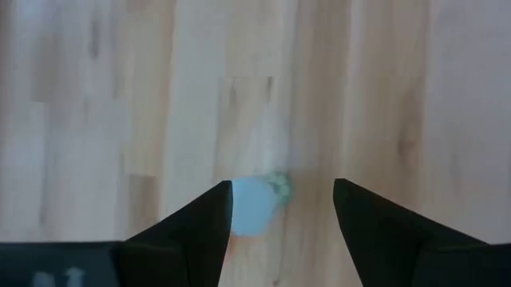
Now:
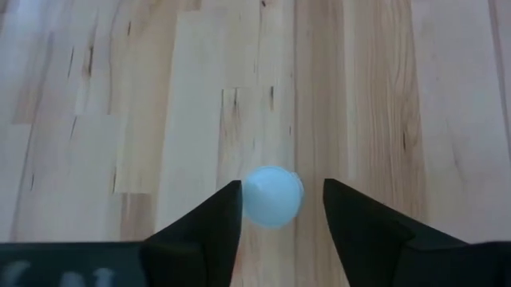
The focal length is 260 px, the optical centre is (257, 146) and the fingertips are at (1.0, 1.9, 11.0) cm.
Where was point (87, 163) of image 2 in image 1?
[98, 143]
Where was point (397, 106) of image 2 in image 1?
[398, 105]
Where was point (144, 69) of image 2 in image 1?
[146, 52]
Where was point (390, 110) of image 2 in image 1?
[390, 109]
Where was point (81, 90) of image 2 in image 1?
[89, 70]
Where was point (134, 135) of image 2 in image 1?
[139, 119]
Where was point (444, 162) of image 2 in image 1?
[441, 166]
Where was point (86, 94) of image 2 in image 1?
[94, 74]
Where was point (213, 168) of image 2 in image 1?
[211, 157]
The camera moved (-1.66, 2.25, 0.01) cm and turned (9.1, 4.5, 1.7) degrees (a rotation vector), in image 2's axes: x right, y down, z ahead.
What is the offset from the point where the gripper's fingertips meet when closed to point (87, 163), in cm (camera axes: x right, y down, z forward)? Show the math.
Match in image 1: (98, 143)
Lens distortion: small
Without the rotation = (98, 143) rotated by (-9.1, -4.5, -1.7) degrees = (67, 191)
Shift in y = 191 - 163 = 28 px
Pixels from centre = 191 - 146 = 45 px
Depth = (focal length × move down - pixels from centre × move ahead) / shift = (260 × 2.25 - 45 × 0.01) / 28 = (585 - 0.45) / 28 = 584.55 / 28 = 20.9 cm
Right of the camera ≈ -13.9 cm
Down from the camera ≈ 1.4 cm
From the fingertips = (right, down, depth) - fingertips = (-13.9, 1.4, 20.9) - (1.0, 1.9, 11.0) = (-14.9, -0.5, 9.9) cm
Between the fingers? no
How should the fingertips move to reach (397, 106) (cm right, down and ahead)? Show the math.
Match in image 1: (398, 105)
Lens distortion: small
Without the rotation = (398, 105) rotated by (-9.1, -4.5, -1.7) degrees = (370, 144)
Shift in y = 144 - 106 = 38 px
Pixels from centre = 144 - 146 = -2 px
Depth = (focal length × move down - pixels from centre × move ahead) / shift = (260 × 2.25 - (-2) × 0.01) / 38 = (585 - (-0.02)) / 38 = 585.02 / 38 = 15.4 cm
Right of the camera = (x - centre x) × depth / focal length = (397 - 257) × 15.4 / 260 = 8.3 cm
Down from the camera = (y - centre y) × depth / focal length = (106 - 146) × 15.4 / 260 = -2.4 cm
From the fingertips = (right, down, depth) - fingertips = (8.3, -2.4, 15.4) - (1.0, 1.9, 11.0) = (7.3, -4.3, 4.4) cm
Between the fingers? no
